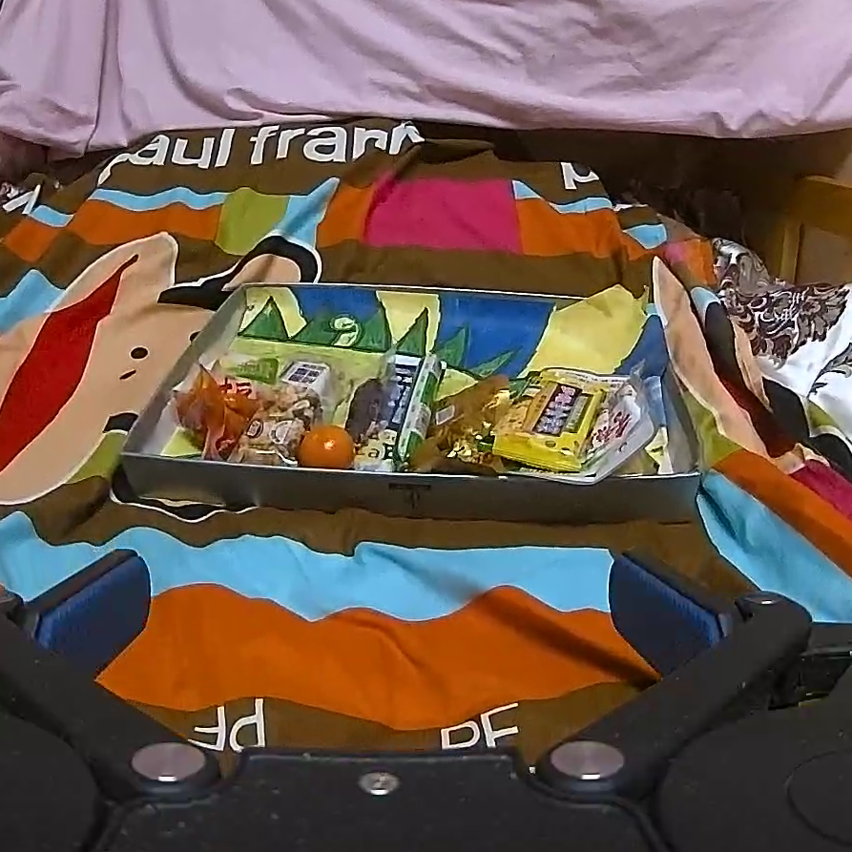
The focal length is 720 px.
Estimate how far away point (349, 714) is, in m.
0.248
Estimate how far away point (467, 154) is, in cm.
72.4
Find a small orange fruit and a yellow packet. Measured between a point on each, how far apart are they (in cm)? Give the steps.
Small orange fruit: pixel (325, 447), depth ≈ 40.8 cm
Yellow packet: pixel (543, 430), depth ≈ 39.1 cm
Difference in the image plane ≈ 12.2 cm
Depth difference = 40.8 - 39.1 = 1.7 cm
Distance = √(difference in the image plane² + depth difference²) = √(12.2² + 1.7²) = 12.3 cm
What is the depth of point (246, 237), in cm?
64.5
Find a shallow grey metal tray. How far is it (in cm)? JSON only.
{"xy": [522, 499], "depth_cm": 37.4}
